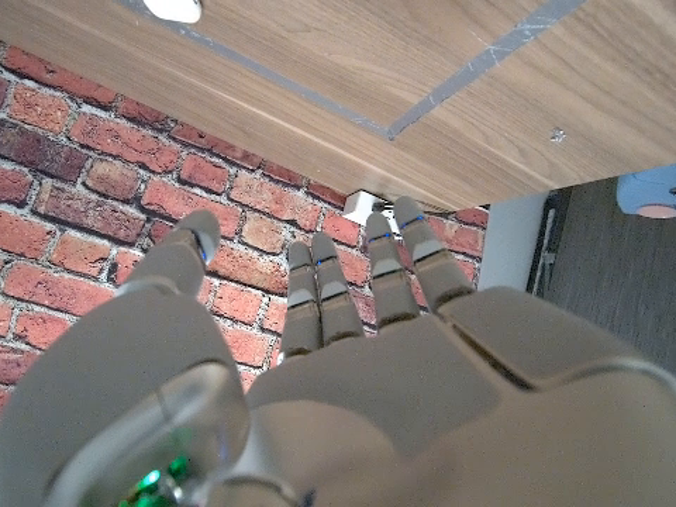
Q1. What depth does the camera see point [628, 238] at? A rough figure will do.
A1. The camera is 144cm from point [628, 238].

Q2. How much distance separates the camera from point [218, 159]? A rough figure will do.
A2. It's roughly 59cm from the lens.

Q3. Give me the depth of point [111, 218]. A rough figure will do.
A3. Roughly 52cm from the viewpoint.

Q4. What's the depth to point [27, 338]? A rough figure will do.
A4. The camera is 47cm from point [27, 338].

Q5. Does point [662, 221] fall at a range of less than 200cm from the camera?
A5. Yes

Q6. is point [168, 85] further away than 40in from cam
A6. No

